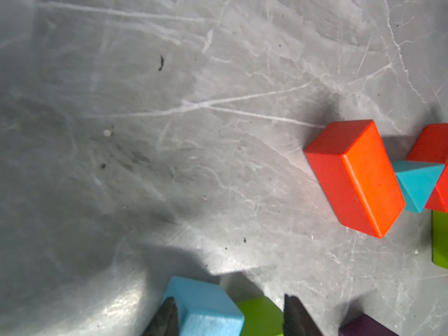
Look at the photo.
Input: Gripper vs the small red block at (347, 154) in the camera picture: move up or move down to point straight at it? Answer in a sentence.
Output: In the camera picture, the jaws need to travel toward the small red block at (347, 154) by going up.
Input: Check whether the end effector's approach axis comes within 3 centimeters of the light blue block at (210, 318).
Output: yes
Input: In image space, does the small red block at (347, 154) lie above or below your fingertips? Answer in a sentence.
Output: In the photo, the small red block at (347, 154) is above the fingertips.
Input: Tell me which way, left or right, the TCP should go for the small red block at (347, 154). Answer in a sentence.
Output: The small red block at (347, 154) is positioned to the gripper's right.
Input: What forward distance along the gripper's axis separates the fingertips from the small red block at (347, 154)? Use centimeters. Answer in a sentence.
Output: The axial distance from the jaws to the small red block at (347, 154) is 5.8 centimeters.
